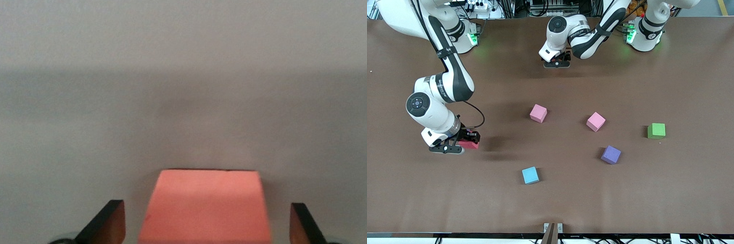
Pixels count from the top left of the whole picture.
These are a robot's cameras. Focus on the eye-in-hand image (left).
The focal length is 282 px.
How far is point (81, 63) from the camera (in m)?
0.16
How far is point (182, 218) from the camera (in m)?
0.14
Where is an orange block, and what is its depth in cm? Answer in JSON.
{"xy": [206, 223], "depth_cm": 14.2}
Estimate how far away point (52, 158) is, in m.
0.18
